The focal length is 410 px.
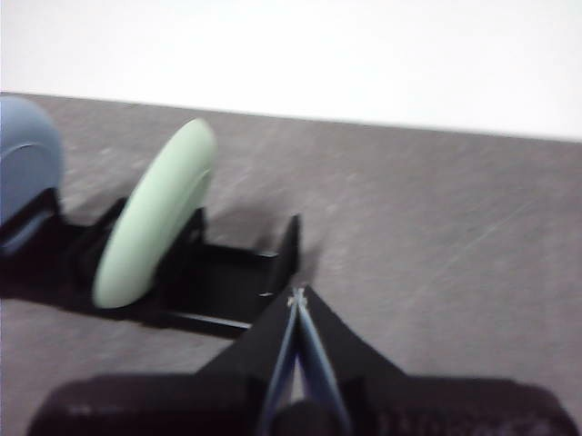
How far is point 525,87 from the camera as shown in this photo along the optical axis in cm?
71.2

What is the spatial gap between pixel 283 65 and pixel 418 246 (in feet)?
1.475

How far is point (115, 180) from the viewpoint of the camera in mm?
643

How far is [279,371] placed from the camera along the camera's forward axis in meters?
0.090

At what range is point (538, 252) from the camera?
1.650 ft

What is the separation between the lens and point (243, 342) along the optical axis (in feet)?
0.298

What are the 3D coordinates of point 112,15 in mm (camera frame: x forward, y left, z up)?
(780, 352, 381)

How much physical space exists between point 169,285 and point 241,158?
1.061 ft

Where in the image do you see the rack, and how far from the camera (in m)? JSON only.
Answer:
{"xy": [228, 273], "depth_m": 0.475}

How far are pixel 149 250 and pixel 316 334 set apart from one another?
0.899 feet

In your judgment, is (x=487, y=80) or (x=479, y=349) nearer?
(x=479, y=349)

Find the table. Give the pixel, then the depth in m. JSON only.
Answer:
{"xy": [436, 209], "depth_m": 0.575}

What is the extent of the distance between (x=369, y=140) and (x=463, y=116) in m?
0.184

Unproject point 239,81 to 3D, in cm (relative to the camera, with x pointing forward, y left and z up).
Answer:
(80.7, 11.5, 26.7)

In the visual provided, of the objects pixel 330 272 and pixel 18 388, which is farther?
pixel 330 272

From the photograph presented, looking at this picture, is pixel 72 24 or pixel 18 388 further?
pixel 72 24

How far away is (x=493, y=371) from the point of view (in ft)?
1.255

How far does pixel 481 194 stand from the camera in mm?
601

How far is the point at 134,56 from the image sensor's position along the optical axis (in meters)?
0.820
